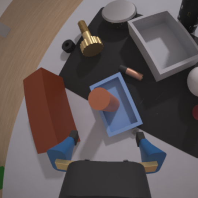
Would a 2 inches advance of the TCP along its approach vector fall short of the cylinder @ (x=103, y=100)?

No.

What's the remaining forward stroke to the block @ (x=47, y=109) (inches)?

1.9

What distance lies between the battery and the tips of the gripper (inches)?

5.3

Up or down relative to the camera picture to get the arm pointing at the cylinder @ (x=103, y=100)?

up

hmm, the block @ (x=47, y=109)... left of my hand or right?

left

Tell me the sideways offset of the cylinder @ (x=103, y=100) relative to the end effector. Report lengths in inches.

left by 0.2

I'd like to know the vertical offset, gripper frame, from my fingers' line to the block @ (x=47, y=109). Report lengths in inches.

up by 0.4

